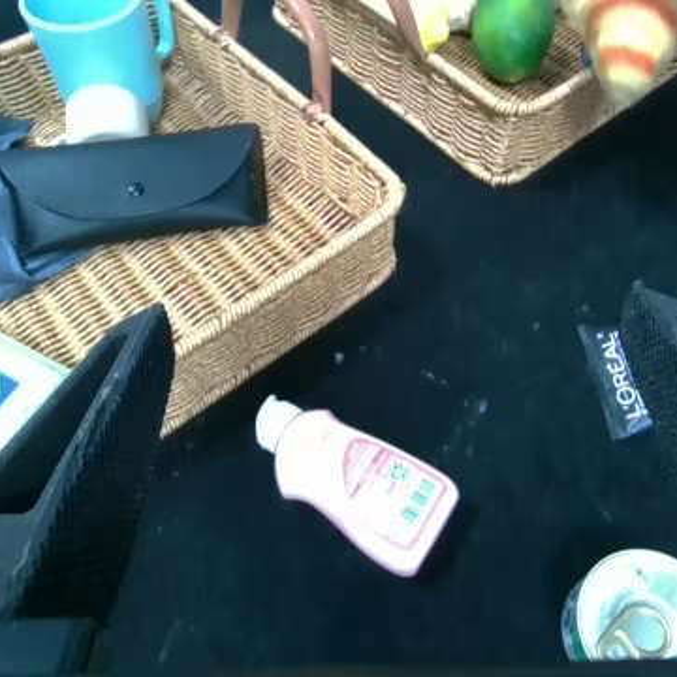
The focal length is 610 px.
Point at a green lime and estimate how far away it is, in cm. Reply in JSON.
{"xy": [512, 49], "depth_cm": 46.3}
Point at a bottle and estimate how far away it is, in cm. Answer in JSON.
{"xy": [382, 495], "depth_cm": 30.0}
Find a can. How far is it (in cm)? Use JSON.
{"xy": [645, 612], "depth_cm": 26.7}
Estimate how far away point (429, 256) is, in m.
0.415
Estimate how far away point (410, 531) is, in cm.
29.1
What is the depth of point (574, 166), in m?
0.459
